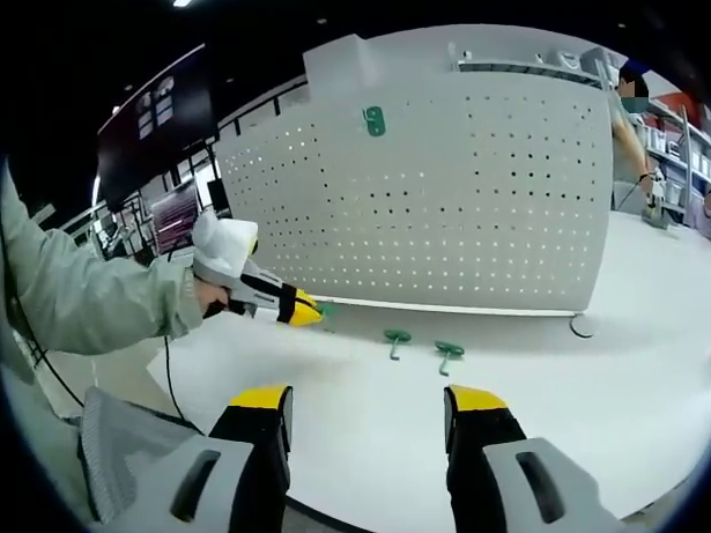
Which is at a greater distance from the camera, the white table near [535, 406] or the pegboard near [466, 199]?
The pegboard
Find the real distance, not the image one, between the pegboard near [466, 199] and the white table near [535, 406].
Approximately 0.28 m
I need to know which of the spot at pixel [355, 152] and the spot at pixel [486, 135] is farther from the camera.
The spot at pixel [355, 152]
